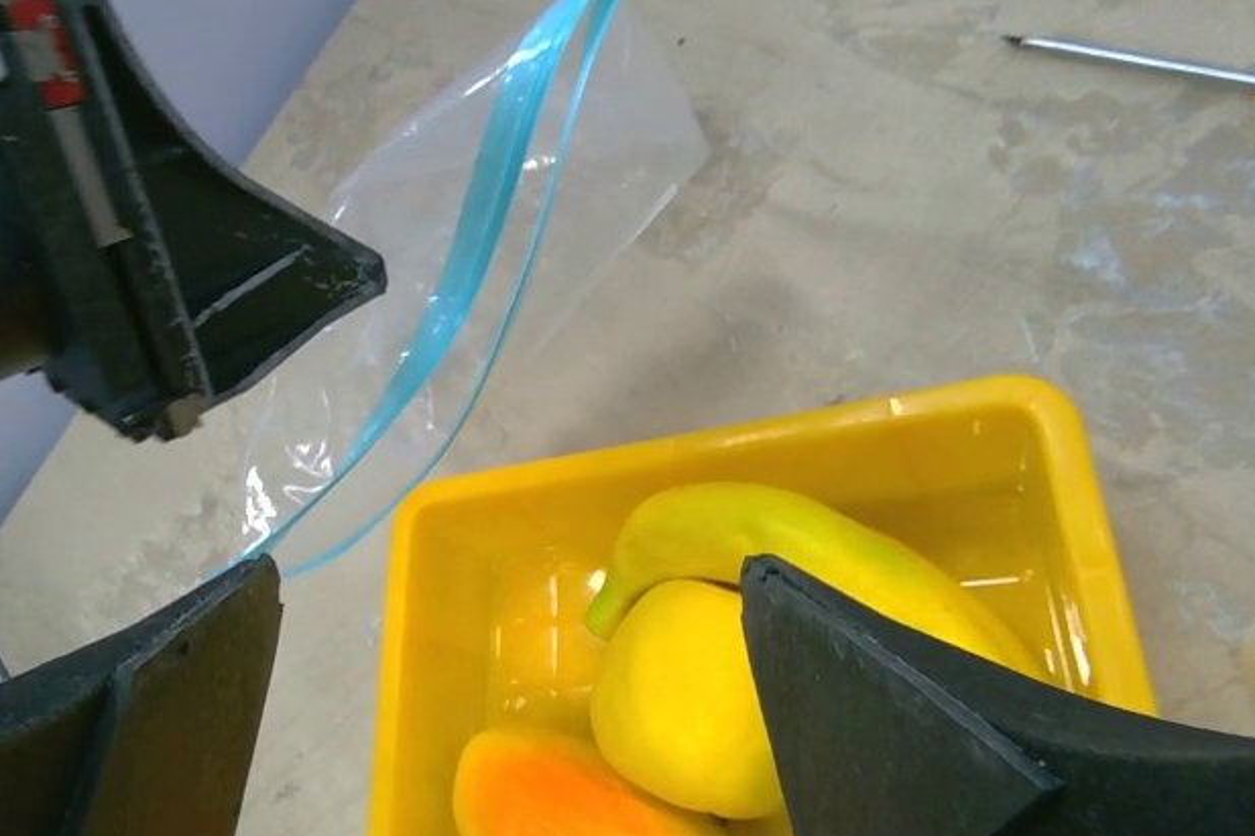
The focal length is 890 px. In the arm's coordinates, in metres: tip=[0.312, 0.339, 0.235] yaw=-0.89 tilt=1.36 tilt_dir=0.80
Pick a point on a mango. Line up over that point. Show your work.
Mango: at (566, 832)
Where the gripper would land: (815, 749)
Gap right in the picture ≈ -0.075 m
Gap up in the picture ≈ -0.027 m
Picture right, in the arm's axes = (cos(yaw), sin(yaw)) = (cos(-0.89), sin(-0.89)) = (0.629, -0.777)
Picture up, in the arm's axes = (-sin(yaw), cos(yaw)) = (0.777, 0.629)
Move = gap right × picture right + gap up × picture up = -0.075 × (0.629, -0.777) + (-0.027) × (0.777, 0.629) = (-0.068, 0.041) m
Target = tip + move = (0.312, 0.339) + (-0.068, 0.041) = (0.244, 0.380) m
Length of the move = √((-0.068)² + 0.041²) = 0.079 m
Lined up already (within 0.02 m)? 0.079 ≥ 0.02, so no
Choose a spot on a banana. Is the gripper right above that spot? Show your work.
Banana: at (698, 527)
Where the gripper would land: (815, 749)
Gap right in the picture ≈ -0.012 m
Gap up in the picture ≈ 0.061 m
Picture right, in the arm's axes = (cos(yaw), sin(yaw)) = (cos(-0.89), sin(-0.89)) = (0.629, -0.777)
Picture up, in the arm's axes = (-sin(yaw), cos(yaw)) = (0.777, 0.629)
Move = gap right × picture right + gap up × picture up = -0.012 × (0.629, -0.777) + 0.061 × (0.777, 0.629) = (0.040, 0.048) m
Target = tip + move = (0.312, 0.339) + (0.040, 0.048) = (0.352, 0.387) m
Length of the move = √(0.040² + 0.048²) = 0.062 m
Lined up (within 0.02 m)? 0.062 ≥ 0.02, so no
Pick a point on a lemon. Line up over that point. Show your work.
Lemon: at (674, 712)
Where the gripper would land: (815, 749)
Gap right in the picture ≈ -0.025 m
Gap up in the picture ≈ 0.004 m
Picture right, in the arm's axes = (cos(yaw), sin(yaw)) = (cos(-0.89), sin(-0.89)) = (0.629, -0.777)
Picture up, in the arm's axes = (-sin(yaw), cos(yaw)) = (0.777, 0.629)
Move = gap right × picture right + gap up × picture up = -0.025 × (0.629, -0.777) + 0.004 × (0.777, 0.629) = (-0.013, 0.022) m
Target = tip + move = (0.312, 0.339) + (-0.013, 0.022) = (0.299, 0.361) m
Length of the move = √((-0.013)² + 0.022²) = 0.026 m
Lined up already (within 0.02 m)? 0.026 ≥ 0.02, so no
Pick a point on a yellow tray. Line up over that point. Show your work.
Yellow tray: at (957, 462)
Where the gripper would land: (815, 749)
Gap right in the picture ≈ 0.068 m
Gap up in the picture ≈ 0.080 m
Picture right, in the arm's axes = (cos(yaw), sin(yaw)) = (cos(-0.89), sin(-0.89)) = (0.629, -0.777)
Picture up, in the arm's axes = (-sin(yaw), cos(yaw)) = (0.777, 0.629)
Move = gap right × picture right + gap up × picture up = 0.068 × (0.629, -0.777) + 0.080 × (0.777, 0.629) = (0.105, -0.003) m
Target = tip + move = (0.312, 0.339) + (0.105, -0.003) = (0.417, 0.336) m
Length of the move = √(0.105² + (-0.003)²) = 0.105 m
Lined up already (within 0.02 m)? 0.105 ≥ 0.02, so no
